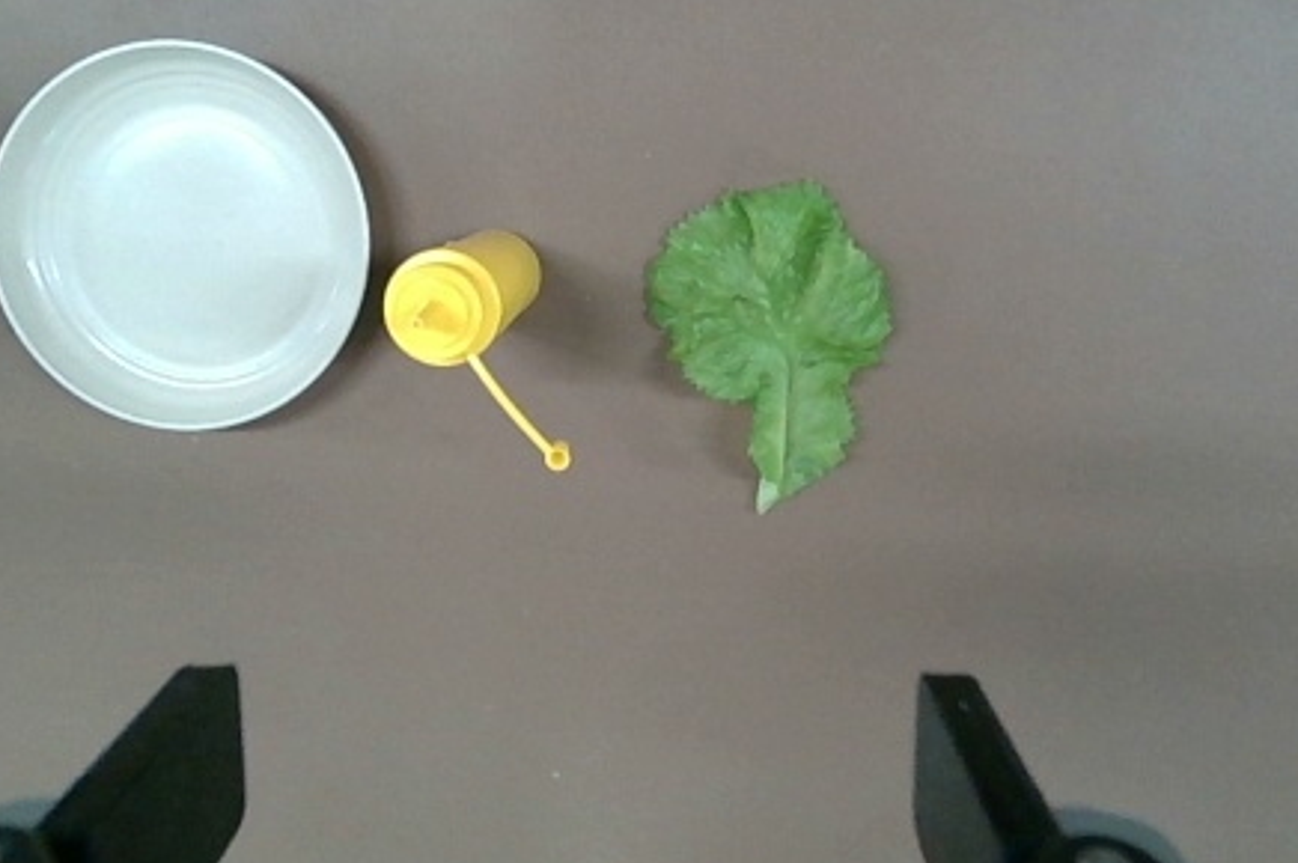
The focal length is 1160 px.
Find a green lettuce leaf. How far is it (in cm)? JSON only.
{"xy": [766, 299], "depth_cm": 58.7}
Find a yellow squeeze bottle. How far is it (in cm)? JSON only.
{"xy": [456, 293], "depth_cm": 45.2}
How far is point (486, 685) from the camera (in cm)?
63.3
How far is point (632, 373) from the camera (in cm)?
61.0
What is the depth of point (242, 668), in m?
0.636
